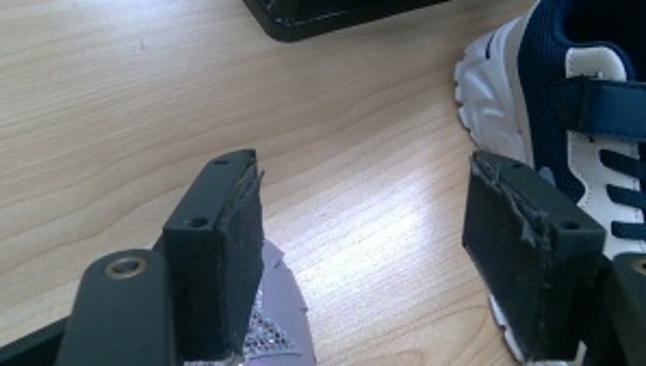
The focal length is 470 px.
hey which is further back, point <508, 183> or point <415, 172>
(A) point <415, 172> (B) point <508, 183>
A
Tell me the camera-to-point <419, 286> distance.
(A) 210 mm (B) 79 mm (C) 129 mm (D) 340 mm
A
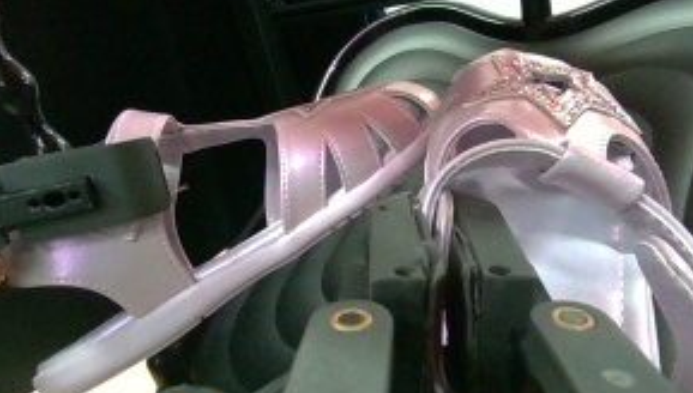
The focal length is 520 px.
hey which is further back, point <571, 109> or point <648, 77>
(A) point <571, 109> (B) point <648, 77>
B
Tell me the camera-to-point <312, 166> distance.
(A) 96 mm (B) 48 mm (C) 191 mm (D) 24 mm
C
